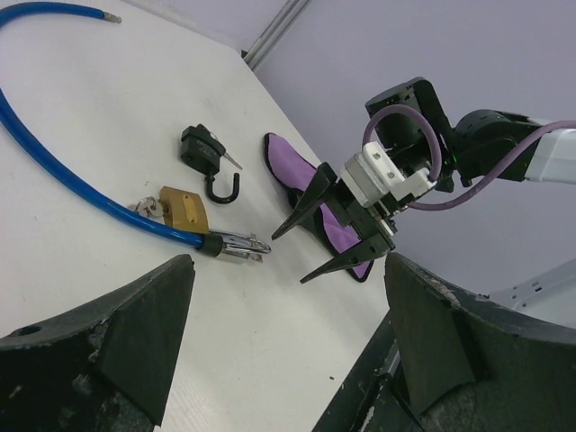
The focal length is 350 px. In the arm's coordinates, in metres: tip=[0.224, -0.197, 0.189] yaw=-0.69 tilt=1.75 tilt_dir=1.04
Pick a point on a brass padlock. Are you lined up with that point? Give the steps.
Brass padlock: pixel (184, 211)
Where the gripper would land if lowered straight down: (111, 412)
Offset right in the picture: about -0.009 m, after correcting for the viewing angle (in raw pixels, the point is right of the landing spot)
Offset up in the picture: about 0.195 m
Picture right, in the arm's axes = (cos(yaw), sin(yaw)) = (cos(-0.69), sin(-0.69)) = (0.771, -0.637)
Picture up, in the arm's axes = (-sin(yaw), cos(yaw)) = (0.637, 0.771)
Move = offset right * picture right + offset up * picture up = -0.009 * (0.771, -0.637) + 0.195 * (0.637, 0.771) = (0.117, 0.156) m
New position = tip + move = (0.224, -0.197) + (0.117, 0.156) = (0.341, -0.041) m
Length of the move = sqrt(0.117^2 + 0.156^2) = 0.195 m
Lined up (within 0.02 m)? 0.195 >= 0.02, so no
